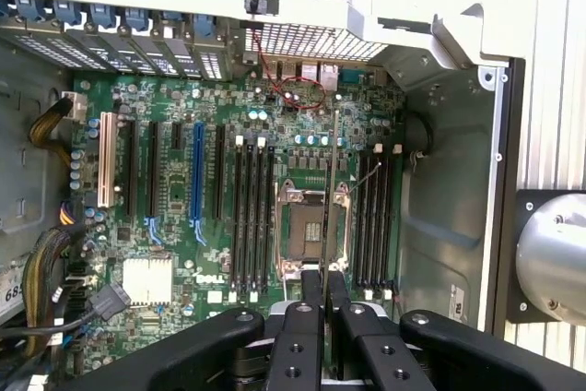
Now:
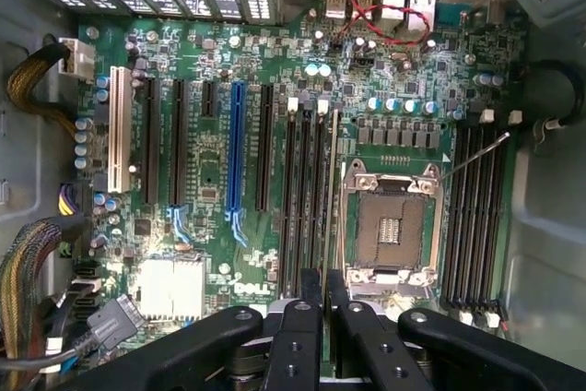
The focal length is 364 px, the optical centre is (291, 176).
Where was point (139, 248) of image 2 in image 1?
[121, 250]
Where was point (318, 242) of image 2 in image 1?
[260, 242]
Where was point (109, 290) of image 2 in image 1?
[95, 285]
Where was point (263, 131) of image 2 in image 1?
[218, 159]
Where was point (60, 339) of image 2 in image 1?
[62, 320]
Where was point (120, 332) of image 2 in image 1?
[113, 307]
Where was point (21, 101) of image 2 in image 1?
[39, 142]
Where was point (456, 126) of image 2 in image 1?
[359, 155]
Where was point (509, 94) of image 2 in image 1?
[395, 132]
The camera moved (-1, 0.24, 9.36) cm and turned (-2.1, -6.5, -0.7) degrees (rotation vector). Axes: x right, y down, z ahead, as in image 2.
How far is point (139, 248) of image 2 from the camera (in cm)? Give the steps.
In image 1: (121, 250)
Lens distortion: small
Corrected for the turn = (121, 250) rotated by (2.1, 6.5, 0.7) degrees = (169, 232)
Shift in x = 169 − 139 = 30 px
Pixels from centre = 169 − 291 = -122 px
Depth = (focal length × move right − pixels from centre × move ahead) ÷ shift = (364 × (-1) − (-122) × 9.36) ÷ 30 = (-364 − (-1141.92)) ÷ 30 = 777.92 ÷ 30 = 25.9 cm
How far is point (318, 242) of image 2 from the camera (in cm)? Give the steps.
In image 1: (260, 242)
Lens distortion: small
Corrected for the turn = (260, 242) rotated by (2.1, 6.5, 0.7) degrees = (301, 228)
Shift in x = 301 − 318 = -17 px
Pixels from centre = 301 − 291 = 10 px
Depth = (focal length × move right − pixels from centre × move ahead) ÷ shift = (364 × (-1) − 10 × 9.36) ÷ (-17) = (-364 − 93.6) ÷ (-17) = -457.6 ÷ (-17) = 26.9 cm
